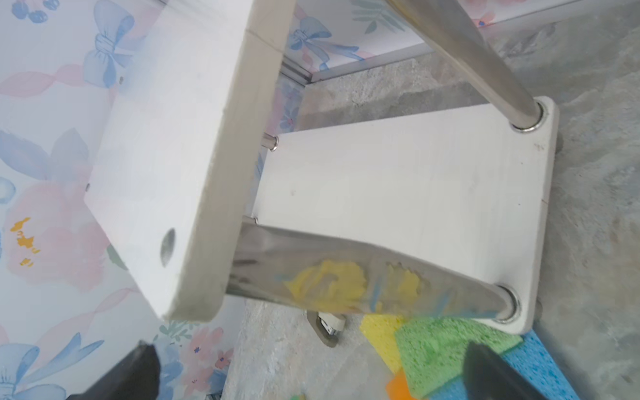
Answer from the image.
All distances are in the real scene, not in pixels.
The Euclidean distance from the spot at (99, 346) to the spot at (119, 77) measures 46.2 cm.
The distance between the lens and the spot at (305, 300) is 14.6 cm.
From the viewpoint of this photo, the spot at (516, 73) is 38.7 cm away.
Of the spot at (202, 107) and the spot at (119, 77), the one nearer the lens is the spot at (202, 107).
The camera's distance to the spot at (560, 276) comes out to 31.6 cm.
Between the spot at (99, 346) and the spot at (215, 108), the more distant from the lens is the spot at (99, 346).
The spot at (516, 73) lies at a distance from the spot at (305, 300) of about 38.6 cm.
